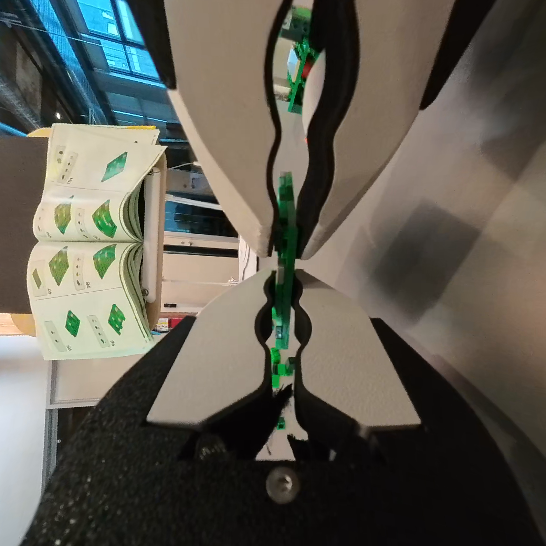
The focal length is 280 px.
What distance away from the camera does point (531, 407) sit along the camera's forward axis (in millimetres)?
76

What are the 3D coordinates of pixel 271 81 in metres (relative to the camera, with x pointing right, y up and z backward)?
(0.000, 0.046, -0.071)

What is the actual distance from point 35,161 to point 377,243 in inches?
22.43

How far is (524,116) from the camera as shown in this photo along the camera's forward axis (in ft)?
0.282

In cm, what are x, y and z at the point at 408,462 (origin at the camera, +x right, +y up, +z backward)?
(2.7, -3.9, -5.3)

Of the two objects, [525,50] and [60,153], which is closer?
[525,50]

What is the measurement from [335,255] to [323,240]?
9.7 centimetres

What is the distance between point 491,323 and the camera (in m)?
0.089

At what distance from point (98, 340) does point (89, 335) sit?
16mm

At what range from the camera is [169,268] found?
3775 mm

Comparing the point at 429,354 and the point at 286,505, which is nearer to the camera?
the point at 286,505

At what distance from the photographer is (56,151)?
473 millimetres

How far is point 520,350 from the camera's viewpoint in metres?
0.080

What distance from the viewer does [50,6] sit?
3.842 metres

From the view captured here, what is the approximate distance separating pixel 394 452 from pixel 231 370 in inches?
1.70

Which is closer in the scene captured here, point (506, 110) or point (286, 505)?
point (286, 505)

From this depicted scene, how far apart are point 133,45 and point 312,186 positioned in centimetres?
630.3

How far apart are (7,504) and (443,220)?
493.0cm

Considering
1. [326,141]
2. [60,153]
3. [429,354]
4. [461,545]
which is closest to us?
[461,545]

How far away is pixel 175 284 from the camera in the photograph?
376.7 cm

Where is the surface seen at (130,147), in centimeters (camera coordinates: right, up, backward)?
(-22.1, 19.4, -45.4)

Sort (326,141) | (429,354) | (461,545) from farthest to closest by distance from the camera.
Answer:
1. (429,354)
2. (326,141)
3. (461,545)

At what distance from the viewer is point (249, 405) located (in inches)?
2.61
